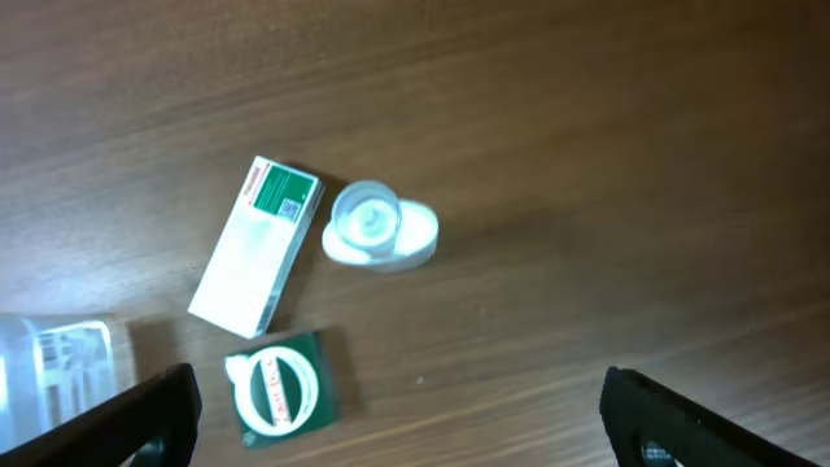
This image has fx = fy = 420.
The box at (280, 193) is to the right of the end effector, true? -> no
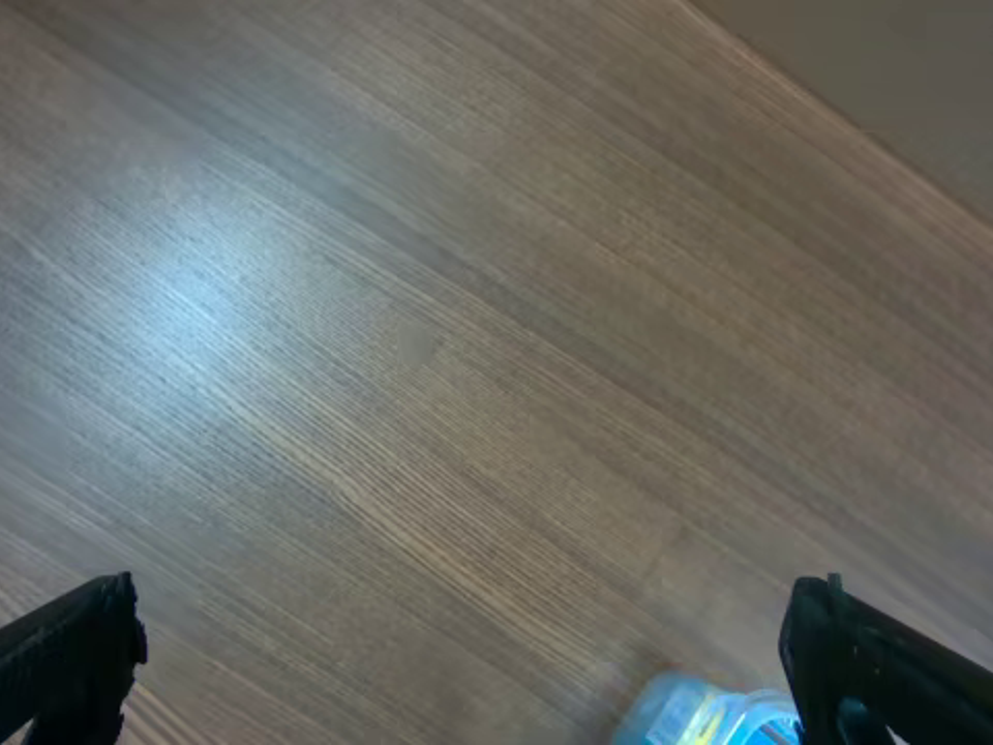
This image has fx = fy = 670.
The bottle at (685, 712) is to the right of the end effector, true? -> yes
